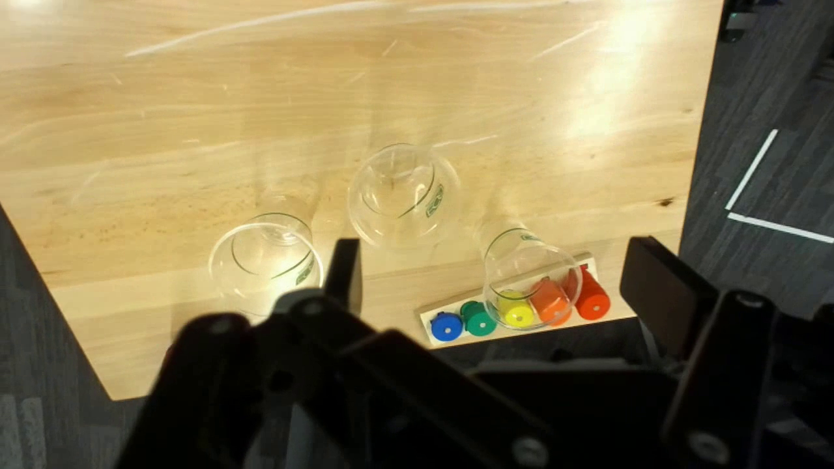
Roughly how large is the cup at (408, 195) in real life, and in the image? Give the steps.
Physical span: about 11.9 cm
Edges: (348, 195), (460, 195)
Span in the image = 460 - 348 = 112 px
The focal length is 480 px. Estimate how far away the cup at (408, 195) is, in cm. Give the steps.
Depth = focal length * physical span / span in the image = 480 * 11.9 / 112 = 51.0 cm
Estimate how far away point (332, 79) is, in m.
0.440
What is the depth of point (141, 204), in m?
0.472
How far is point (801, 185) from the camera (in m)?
1.640
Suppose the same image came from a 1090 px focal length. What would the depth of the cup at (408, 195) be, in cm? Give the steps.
Depth = focal length * physical span / span in the image = 1090 * 11.9 / 112 = 115.8 cm
